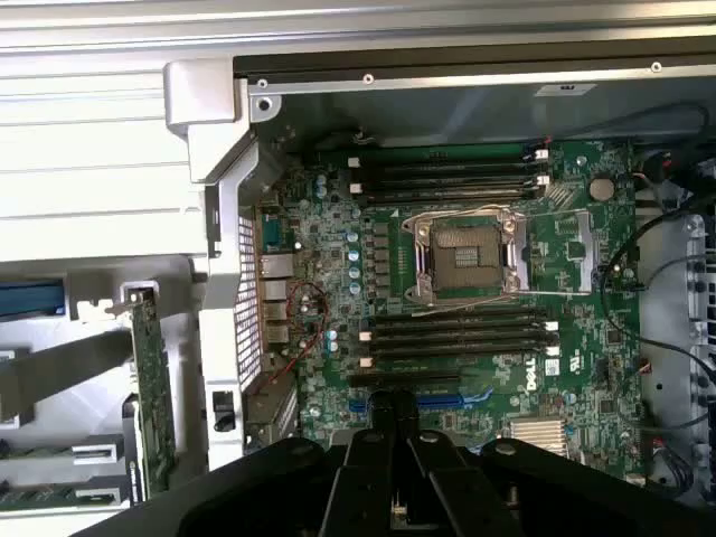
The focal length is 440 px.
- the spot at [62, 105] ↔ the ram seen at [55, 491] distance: 32.7 cm
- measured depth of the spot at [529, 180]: 35.2 cm
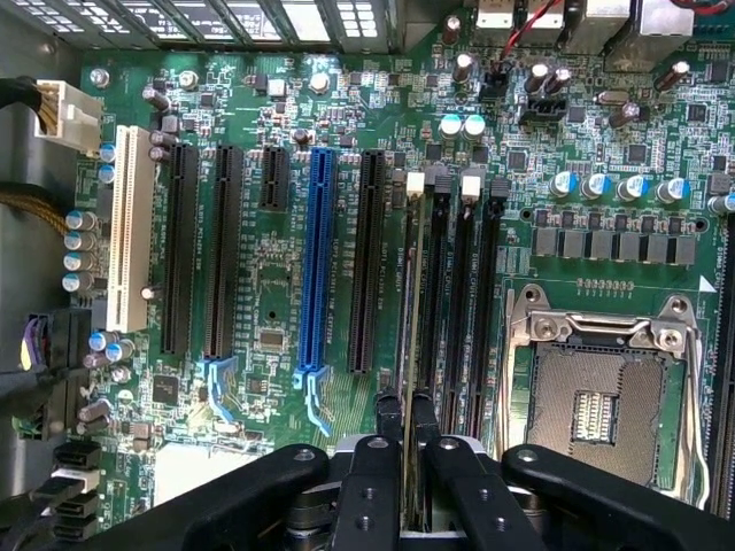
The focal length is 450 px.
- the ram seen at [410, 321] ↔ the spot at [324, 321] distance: 3.6 cm
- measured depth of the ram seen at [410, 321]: 18.6 cm
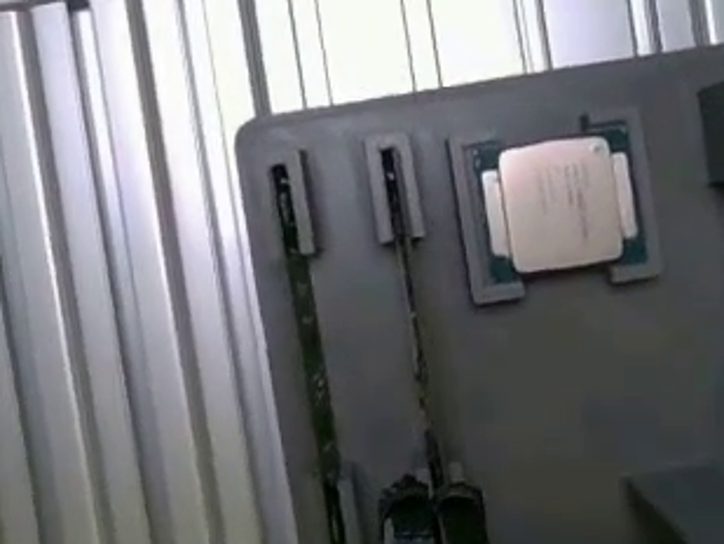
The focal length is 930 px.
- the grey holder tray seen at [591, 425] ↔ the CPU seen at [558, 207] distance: 7.8 cm
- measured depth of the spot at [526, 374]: 32.2 cm
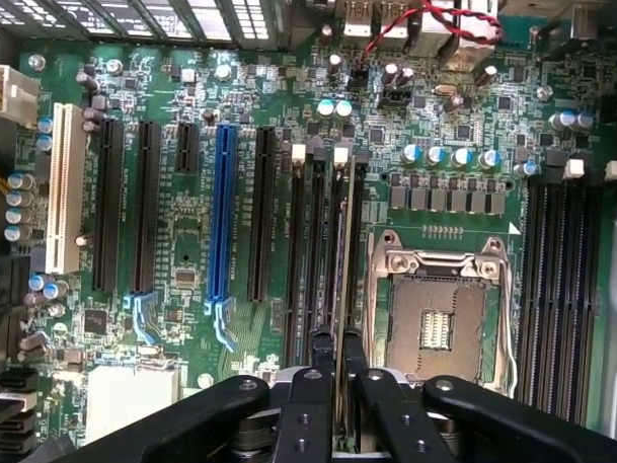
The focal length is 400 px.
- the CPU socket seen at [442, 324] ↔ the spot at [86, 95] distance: 22.3 cm
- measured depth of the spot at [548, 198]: 20.8 cm
